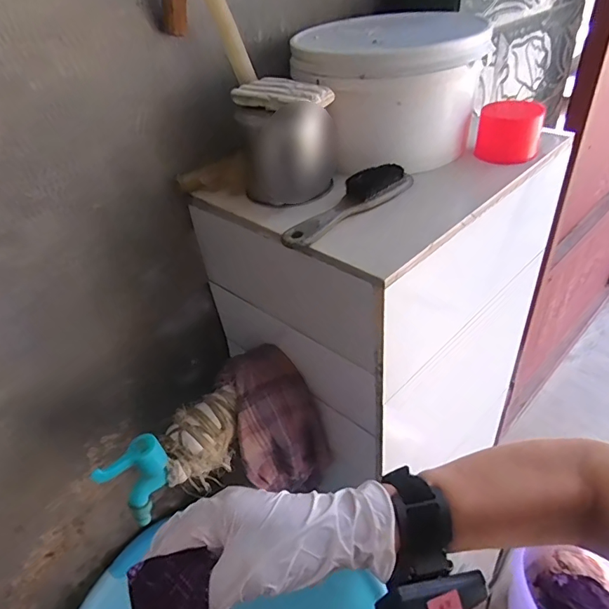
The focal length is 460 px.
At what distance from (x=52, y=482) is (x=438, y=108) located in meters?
0.607

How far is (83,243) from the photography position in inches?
18.47

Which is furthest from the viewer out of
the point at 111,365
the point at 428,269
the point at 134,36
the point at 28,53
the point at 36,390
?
the point at 428,269

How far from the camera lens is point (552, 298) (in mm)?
1390

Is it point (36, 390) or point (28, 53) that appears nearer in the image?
point (28, 53)

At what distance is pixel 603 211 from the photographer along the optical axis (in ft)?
4.030

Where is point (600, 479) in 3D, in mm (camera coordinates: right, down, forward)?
(192, 114, 300)

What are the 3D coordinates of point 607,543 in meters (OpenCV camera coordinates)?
(0.189, 0.149, 0.288)

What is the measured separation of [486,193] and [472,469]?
1.013ft

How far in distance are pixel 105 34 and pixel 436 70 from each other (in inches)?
11.73

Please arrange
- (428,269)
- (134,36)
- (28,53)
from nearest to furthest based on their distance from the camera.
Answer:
(28,53) < (134,36) < (428,269)

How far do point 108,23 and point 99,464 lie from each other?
49.7 centimetres

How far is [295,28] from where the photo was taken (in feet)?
1.752

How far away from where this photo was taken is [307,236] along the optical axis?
0.399 m

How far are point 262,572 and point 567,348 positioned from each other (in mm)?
1735

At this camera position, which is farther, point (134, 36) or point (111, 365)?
point (111, 365)

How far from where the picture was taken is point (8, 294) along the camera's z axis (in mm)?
437

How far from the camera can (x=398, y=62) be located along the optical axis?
1.352ft

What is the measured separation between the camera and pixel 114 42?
1.363 feet

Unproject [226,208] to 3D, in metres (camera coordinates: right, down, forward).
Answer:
(-0.081, -0.100, 0.477)

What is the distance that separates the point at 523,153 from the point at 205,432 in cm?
44.4

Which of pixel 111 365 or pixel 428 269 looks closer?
pixel 111 365

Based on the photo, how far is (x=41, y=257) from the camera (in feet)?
1.459
